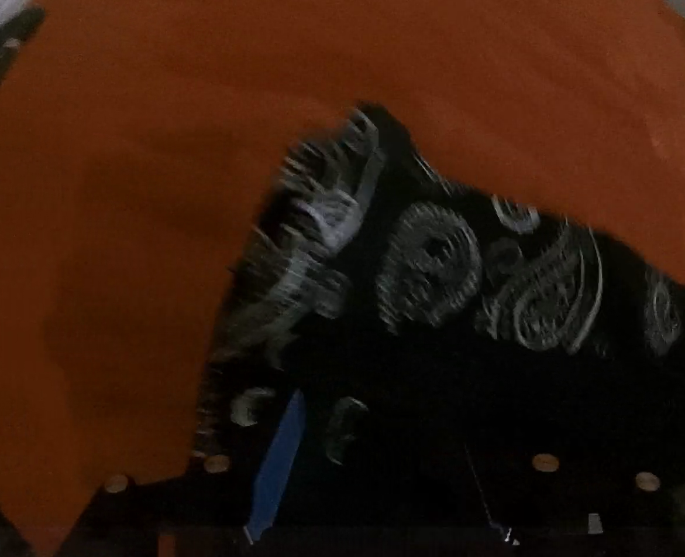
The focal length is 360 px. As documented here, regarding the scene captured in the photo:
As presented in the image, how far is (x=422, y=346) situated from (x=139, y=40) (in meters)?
0.364

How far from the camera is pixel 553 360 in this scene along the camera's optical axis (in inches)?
4.81

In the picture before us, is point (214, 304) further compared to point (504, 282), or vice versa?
point (214, 304)

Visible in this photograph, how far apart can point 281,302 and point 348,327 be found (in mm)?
25

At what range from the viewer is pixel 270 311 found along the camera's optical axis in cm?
12.5

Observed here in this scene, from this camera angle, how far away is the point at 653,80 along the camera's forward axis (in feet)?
0.747

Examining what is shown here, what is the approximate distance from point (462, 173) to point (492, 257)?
114 millimetres

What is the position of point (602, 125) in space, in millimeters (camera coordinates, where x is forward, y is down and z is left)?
(231, -139, -220)

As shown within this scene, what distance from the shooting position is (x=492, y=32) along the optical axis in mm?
248

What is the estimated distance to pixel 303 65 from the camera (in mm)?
235

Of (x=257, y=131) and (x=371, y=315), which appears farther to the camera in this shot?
(x=257, y=131)

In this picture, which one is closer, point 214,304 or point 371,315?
point 371,315

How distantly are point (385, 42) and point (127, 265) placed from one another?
24.8 centimetres

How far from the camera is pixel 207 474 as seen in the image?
0.076 m

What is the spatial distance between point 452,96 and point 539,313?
0.183 meters

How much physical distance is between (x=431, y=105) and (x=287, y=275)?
179 mm

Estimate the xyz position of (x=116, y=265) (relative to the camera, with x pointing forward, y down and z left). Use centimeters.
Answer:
(20.4, -1.1, 15.0)

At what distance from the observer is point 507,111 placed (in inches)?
9.04

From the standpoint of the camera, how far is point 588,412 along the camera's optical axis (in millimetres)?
120

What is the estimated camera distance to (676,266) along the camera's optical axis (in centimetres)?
20.7

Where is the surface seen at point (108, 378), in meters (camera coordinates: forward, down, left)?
(0.188, 0.060, 0.152)
